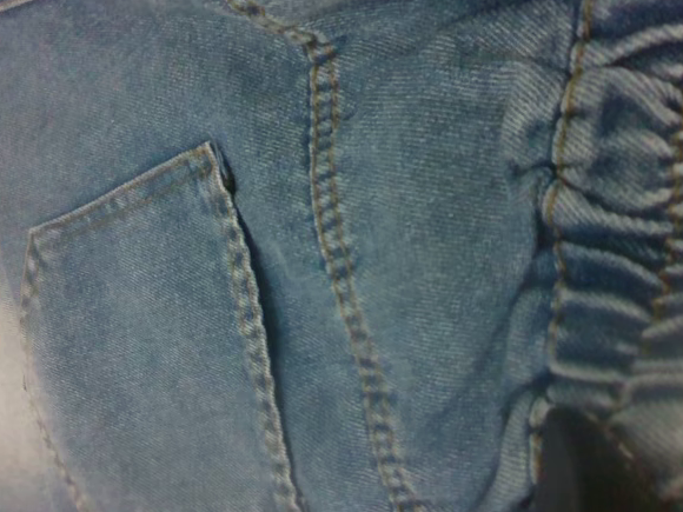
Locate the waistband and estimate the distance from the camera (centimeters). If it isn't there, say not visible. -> (623, 272), 12.6 cm
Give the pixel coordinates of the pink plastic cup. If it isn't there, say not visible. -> not visible
